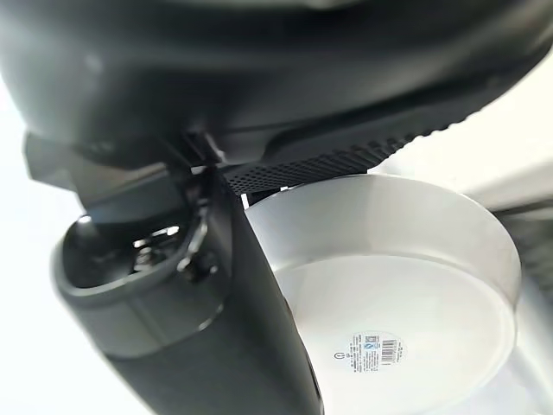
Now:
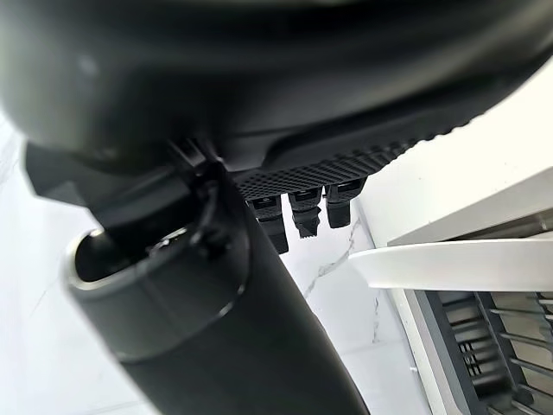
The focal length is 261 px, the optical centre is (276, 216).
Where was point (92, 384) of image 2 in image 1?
out of view
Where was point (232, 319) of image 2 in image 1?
moved
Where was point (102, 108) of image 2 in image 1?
on the gripper
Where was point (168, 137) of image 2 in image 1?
on the gripper
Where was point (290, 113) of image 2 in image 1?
moved
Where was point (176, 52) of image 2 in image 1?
on the gripper
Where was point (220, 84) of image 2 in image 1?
on the gripper
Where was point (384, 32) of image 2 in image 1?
on the gripper
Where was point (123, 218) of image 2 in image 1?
moved
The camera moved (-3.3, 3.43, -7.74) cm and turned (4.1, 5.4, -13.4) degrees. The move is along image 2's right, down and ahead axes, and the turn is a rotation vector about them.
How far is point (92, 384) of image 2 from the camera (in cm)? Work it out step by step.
Same point in image 1: out of view, so can't triangulate
Depth ≈ 48.4 cm
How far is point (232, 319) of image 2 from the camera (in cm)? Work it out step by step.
Same point in image 1: it moved, so can't triangulate
Depth ≈ 6.1 cm
